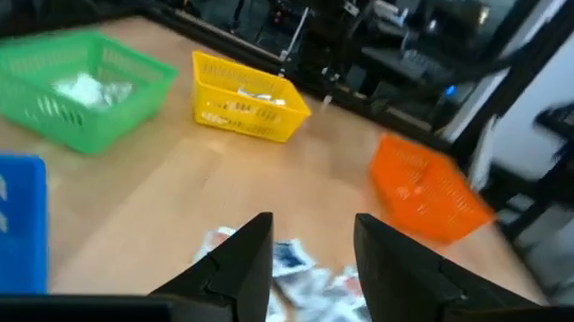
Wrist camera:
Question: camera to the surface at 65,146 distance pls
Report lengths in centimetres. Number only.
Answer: 29.6

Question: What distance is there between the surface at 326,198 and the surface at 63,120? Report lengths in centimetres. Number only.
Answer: 27.9

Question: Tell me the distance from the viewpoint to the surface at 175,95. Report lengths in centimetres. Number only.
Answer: 46.6

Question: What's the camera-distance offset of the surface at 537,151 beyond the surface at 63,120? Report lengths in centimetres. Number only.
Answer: 56.8

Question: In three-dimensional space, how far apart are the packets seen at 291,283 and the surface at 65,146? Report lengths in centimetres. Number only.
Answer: 23.0

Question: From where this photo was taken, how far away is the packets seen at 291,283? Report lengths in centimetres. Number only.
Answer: 27.0

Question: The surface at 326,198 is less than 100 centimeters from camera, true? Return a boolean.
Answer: true

